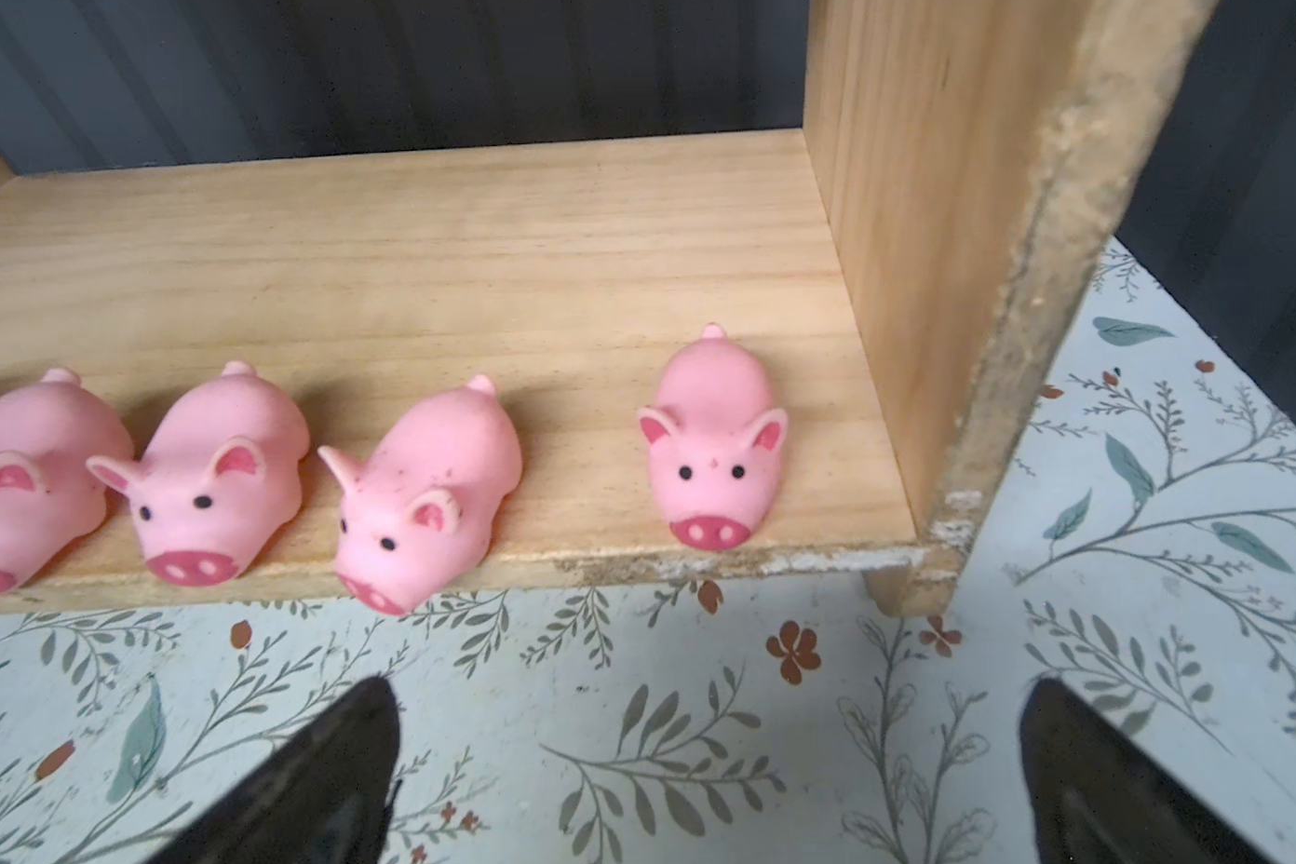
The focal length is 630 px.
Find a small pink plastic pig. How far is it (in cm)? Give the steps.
Pixel: (212, 486)
Edges: (170, 410), (263, 546)
Apparent size = sqrt((263 - 170)^2 + (546 - 410)^2) = 165 px
Physical size: about 3.9 cm
Distance from the camera = focal length * physical size / apparent size = 630 * 3.9 / 165 = 14.9 cm
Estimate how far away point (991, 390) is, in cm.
11.3
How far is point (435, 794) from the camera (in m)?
0.17
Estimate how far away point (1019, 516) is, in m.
0.22
